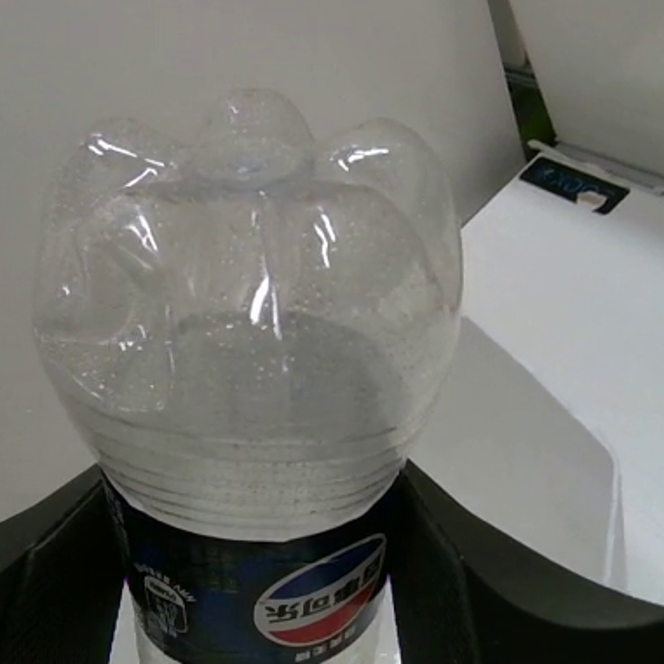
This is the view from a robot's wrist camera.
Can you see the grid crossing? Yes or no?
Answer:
no
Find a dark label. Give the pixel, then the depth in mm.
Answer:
(251, 565), 112 millimetres
